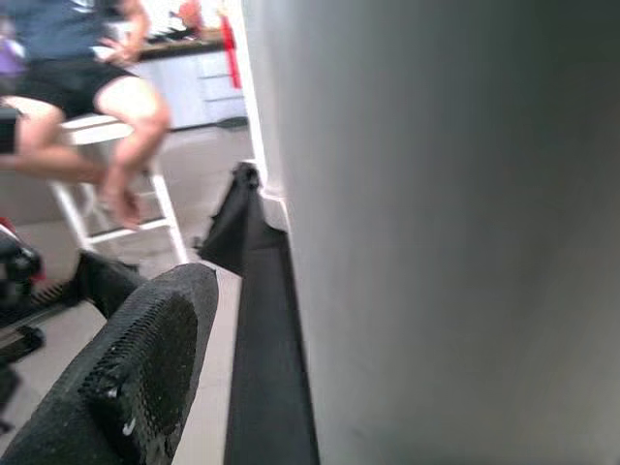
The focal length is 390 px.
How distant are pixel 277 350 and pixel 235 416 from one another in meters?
0.050

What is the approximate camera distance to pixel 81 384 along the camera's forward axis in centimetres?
6.1

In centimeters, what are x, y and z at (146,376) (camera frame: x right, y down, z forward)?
(-2.8, 2.5, 6.5)

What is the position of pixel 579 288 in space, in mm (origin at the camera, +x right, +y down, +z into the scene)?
(55, 13, 82)

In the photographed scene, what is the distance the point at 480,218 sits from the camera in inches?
3.07

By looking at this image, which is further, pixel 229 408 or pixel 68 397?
pixel 229 408

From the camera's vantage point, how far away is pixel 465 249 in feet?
0.268

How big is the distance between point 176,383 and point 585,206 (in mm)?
99

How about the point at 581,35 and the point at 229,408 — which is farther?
the point at 229,408

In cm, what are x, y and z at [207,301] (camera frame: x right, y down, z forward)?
(-2.5, 1.7, 9.0)

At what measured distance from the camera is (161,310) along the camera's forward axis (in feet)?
0.242

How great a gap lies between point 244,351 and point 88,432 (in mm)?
200

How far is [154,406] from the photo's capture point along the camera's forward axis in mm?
66

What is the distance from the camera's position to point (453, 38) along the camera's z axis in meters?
0.095

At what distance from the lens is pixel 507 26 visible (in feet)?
0.260

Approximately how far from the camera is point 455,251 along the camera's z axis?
0.082 meters

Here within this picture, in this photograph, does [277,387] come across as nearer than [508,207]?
No

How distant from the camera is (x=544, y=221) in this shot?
7.9 centimetres
